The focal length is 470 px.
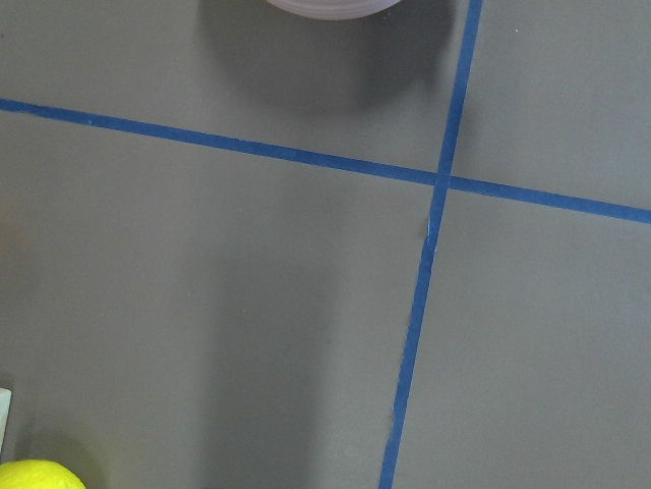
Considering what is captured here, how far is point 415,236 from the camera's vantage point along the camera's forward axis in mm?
364

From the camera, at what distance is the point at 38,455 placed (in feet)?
1.24

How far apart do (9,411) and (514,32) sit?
50.3 centimetres

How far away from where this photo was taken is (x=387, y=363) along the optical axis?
0.36 m

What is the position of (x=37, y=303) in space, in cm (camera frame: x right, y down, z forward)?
(-23.6, 4.9, 38.2)

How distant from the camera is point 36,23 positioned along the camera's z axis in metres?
0.39

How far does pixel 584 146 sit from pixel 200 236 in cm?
30.5

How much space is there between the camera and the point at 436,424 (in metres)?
0.36

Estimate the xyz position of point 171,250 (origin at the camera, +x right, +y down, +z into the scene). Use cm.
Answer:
(-12.4, 0.6, 37.6)

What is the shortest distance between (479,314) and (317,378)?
0.438 ft

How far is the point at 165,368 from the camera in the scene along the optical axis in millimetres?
373

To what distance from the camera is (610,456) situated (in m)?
0.35

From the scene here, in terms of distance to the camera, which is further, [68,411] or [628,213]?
[68,411]

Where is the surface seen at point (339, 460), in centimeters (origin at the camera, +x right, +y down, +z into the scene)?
(1.0, 16.7, 36.1)

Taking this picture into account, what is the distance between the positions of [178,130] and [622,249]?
356mm

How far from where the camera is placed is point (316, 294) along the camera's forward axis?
367 mm

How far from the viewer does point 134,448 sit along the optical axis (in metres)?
0.37

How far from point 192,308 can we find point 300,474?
0.504 feet

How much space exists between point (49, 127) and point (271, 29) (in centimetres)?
20.0
